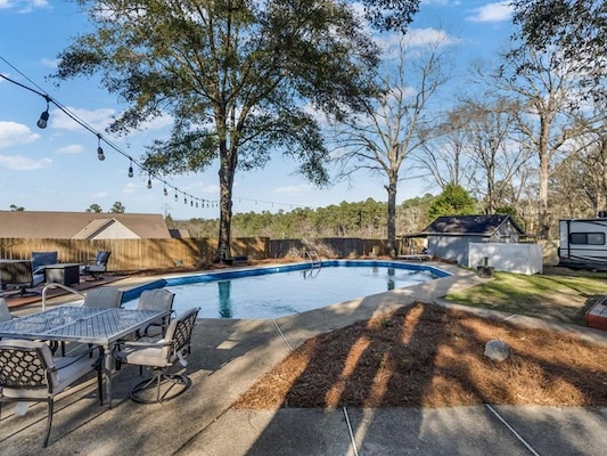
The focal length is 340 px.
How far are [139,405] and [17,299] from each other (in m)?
6.77

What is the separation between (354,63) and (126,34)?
8.76 metres

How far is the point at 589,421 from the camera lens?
9.63ft

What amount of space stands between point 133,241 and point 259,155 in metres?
6.66

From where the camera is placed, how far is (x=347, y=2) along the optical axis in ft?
42.2

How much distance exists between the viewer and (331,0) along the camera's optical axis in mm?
12755

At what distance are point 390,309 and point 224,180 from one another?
10270 mm

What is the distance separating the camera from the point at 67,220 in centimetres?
2953

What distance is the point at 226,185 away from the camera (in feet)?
49.2

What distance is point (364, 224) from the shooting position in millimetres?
35927

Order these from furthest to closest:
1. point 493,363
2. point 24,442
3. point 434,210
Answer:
point 434,210 > point 493,363 > point 24,442

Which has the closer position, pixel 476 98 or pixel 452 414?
pixel 452 414

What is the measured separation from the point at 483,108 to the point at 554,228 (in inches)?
739

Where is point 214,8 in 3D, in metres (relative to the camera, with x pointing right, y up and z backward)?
(-3.12, 7.73, -12.16)

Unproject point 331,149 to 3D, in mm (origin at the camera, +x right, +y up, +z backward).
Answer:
(1886, 5118, -22480)

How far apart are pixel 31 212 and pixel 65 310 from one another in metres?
30.7

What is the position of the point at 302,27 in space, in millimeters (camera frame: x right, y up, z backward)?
(-32, 7293, -12521)

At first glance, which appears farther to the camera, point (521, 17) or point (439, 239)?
point (439, 239)

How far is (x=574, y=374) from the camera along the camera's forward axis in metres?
3.78

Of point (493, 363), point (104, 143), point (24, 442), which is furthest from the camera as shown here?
point (104, 143)

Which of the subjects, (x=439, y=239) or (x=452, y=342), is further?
(x=439, y=239)

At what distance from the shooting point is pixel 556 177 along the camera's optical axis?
27.2m

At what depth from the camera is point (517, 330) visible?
5486 mm
